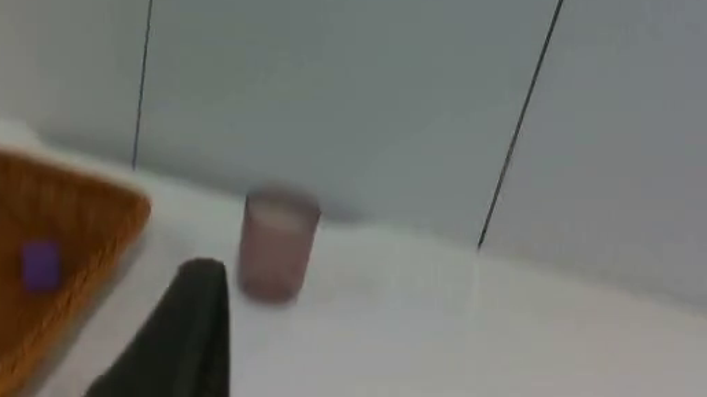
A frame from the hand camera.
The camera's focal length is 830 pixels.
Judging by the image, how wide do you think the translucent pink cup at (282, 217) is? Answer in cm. 6.1
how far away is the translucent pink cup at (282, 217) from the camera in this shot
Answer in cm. 78.5
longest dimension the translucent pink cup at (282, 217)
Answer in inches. 4.1
